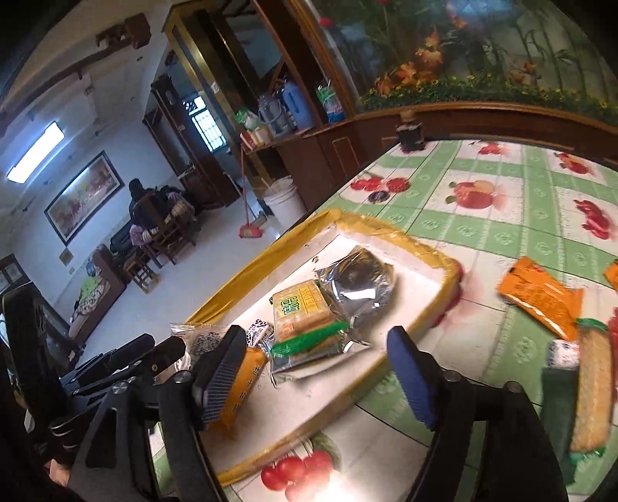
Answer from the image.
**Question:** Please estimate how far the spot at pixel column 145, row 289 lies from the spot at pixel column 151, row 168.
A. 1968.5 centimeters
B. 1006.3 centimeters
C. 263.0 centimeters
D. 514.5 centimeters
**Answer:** C

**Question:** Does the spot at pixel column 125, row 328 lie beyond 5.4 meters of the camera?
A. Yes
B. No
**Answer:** B

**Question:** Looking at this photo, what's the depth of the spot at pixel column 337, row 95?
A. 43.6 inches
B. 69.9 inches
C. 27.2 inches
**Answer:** A

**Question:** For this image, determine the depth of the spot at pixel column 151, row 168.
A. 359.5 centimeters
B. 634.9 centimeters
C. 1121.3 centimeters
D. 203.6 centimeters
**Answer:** A

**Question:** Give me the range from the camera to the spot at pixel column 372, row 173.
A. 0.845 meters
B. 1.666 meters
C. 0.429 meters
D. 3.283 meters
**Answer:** C

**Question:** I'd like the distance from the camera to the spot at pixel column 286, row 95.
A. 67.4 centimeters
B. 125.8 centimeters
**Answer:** B

